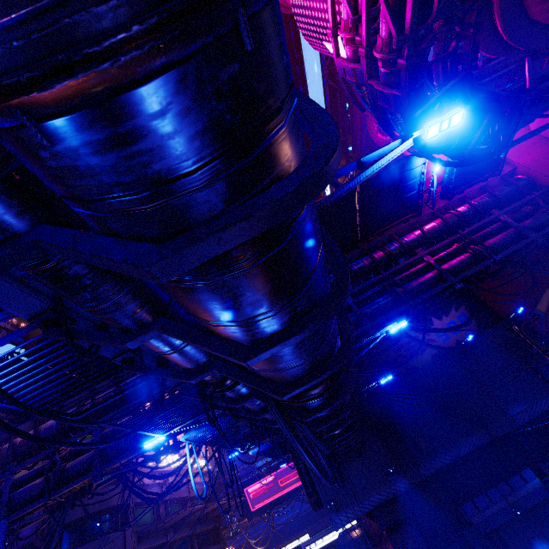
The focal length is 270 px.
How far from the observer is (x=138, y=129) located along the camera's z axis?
113 cm

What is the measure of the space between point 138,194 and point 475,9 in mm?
11013

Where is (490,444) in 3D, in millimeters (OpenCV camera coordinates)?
(16013, 12639, 20375)

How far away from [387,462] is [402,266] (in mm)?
14478

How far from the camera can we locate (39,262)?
2229 mm

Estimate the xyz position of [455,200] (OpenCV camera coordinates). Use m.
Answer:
(11.18, -4.60, 17.00)

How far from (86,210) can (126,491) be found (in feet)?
94.7

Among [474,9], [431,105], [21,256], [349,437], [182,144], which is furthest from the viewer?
[349,437]

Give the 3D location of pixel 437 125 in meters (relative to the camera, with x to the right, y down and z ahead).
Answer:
(2.77, -2.54, 4.68)

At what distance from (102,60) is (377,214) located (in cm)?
1658

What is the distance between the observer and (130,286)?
2850mm

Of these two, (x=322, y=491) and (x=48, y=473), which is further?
(x=322, y=491)

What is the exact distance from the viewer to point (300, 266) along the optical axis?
2334mm

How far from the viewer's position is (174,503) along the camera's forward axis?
2748 centimetres

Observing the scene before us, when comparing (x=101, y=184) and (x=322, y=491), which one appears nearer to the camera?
(x=101, y=184)

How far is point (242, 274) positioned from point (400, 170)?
1490 cm

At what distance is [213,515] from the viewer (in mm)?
28797

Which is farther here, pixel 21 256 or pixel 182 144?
pixel 21 256

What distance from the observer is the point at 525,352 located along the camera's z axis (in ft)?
69.5

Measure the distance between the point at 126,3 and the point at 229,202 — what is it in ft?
2.73

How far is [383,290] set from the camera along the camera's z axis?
15891 mm

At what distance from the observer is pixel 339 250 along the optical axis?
309 cm

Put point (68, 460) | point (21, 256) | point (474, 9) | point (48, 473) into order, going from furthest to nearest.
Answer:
1. point (68, 460)
2. point (48, 473)
3. point (474, 9)
4. point (21, 256)
